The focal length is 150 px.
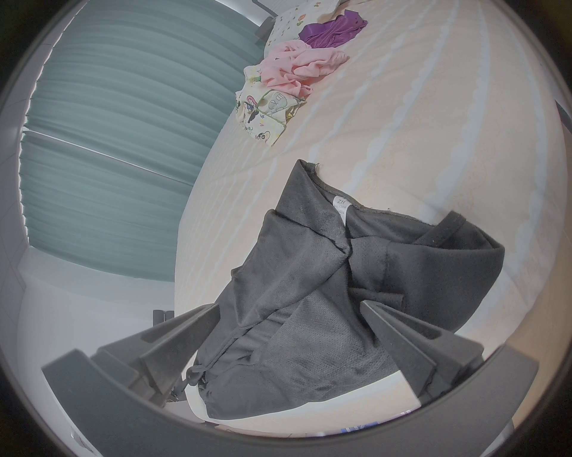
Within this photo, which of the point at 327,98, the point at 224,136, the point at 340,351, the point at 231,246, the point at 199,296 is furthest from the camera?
the point at 224,136

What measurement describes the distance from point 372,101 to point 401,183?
12.8 cm

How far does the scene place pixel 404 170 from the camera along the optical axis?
4.36 inches

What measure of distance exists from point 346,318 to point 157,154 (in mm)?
1765

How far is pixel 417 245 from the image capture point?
8.1 cm

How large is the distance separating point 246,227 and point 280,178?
10.8cm

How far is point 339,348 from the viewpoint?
0.094 metres

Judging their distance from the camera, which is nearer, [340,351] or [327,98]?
[340,351]

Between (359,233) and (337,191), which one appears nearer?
(359,233)

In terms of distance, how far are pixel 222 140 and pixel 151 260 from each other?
1.973 m

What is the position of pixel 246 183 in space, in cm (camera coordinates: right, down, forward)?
(-8.7, -10.2, 33.2)

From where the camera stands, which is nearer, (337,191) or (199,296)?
(337,191)

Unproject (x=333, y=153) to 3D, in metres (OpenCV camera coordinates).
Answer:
(0.059, -0.093, 0.175)

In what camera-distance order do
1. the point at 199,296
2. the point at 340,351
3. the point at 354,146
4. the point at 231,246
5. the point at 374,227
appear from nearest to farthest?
the point at 340,351
the point at 374,227
the point at 354,146
the point at 231,246
the point at 199,296

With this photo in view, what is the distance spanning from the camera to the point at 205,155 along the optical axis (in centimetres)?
133.4

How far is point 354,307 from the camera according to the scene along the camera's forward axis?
10.2 centimetres

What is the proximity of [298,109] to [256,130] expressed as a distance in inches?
4.59

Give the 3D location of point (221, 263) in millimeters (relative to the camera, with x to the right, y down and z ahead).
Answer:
(-144, 79, 327)

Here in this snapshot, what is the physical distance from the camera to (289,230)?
0.176 meters

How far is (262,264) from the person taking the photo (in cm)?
19.8

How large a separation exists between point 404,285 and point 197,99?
5.632ft

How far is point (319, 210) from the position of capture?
15.6cm

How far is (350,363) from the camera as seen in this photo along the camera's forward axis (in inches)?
3.27
